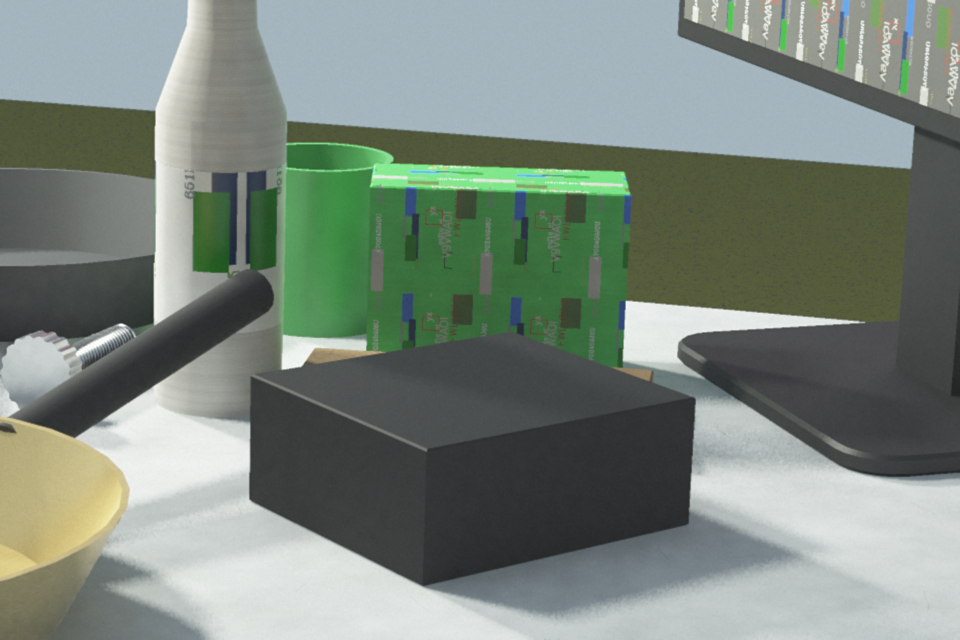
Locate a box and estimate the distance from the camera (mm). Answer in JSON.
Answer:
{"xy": [498, 257], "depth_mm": 1294}

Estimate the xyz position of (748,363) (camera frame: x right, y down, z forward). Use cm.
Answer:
(13.2, 2.1, 132.8)

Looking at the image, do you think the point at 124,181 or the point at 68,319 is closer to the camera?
the point at 68,319

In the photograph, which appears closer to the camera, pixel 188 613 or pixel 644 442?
pixel 188 613

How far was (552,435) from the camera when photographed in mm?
1058

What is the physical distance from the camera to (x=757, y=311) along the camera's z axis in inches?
174.37

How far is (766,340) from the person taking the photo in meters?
1.372

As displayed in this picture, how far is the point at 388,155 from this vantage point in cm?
140.8

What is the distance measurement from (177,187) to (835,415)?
0.320 metres

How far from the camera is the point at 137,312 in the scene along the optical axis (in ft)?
4.530

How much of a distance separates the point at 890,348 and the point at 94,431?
0.413 metres

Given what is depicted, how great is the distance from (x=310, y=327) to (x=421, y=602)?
384 millimetres

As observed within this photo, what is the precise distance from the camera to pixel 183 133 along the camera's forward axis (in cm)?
121.2

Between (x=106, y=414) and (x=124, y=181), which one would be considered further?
(x=124, y=181)

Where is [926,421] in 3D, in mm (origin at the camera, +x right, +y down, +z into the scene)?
(206, 47, 1241)

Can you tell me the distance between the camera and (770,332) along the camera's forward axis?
4.555ft

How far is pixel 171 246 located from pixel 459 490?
25.5 centimetres

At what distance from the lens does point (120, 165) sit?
5.395 metres
